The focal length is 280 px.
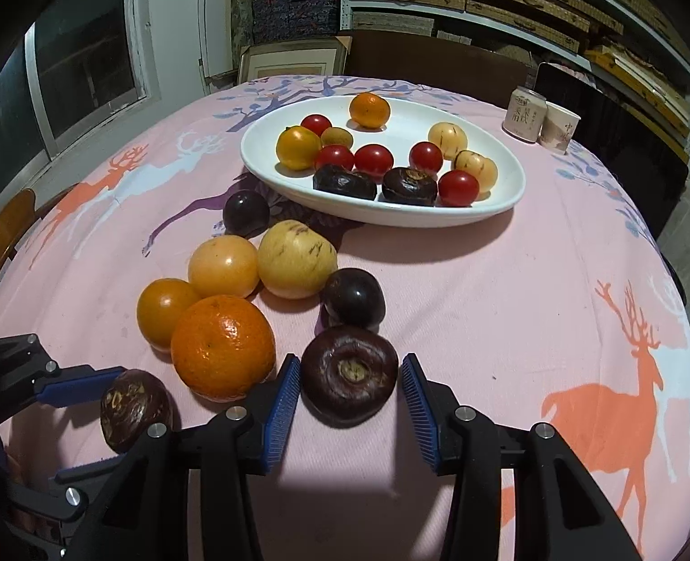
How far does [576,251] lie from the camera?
181 millimetres

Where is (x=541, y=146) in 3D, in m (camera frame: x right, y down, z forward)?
(0.345, -0.243, 0.357)

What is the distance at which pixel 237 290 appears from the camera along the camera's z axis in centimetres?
13.8

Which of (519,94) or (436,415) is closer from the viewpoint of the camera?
(436,415)

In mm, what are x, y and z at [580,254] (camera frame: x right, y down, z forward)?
(208, -26, 179)

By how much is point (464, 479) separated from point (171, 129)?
0.513 metres

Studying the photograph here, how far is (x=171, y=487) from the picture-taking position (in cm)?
4.8

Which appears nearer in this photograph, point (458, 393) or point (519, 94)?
point (458, 393)

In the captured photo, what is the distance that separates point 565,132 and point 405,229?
1.341 feet

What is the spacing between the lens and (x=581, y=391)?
10.7 centimetres

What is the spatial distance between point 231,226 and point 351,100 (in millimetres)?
241

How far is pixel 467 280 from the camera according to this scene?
6.35 inches

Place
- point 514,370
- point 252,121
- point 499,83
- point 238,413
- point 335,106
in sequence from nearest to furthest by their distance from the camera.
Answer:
point 238,413
point 514,370
point 335,106
point 252,121
point 499,83

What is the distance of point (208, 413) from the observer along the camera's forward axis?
0.109 metres

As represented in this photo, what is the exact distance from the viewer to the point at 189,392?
11.5cm

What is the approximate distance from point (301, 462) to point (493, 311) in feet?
0.428

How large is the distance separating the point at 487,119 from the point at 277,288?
478 millimetres

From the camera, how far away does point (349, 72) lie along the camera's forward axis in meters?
1.083

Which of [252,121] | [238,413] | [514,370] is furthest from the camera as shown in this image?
[252,121]

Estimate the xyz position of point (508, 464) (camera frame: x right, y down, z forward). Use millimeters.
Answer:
(50, 56, 60)

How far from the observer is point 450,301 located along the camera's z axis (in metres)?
0.152

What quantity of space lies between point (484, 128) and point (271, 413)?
471 millimetres

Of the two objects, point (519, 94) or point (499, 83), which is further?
point (499, 83)
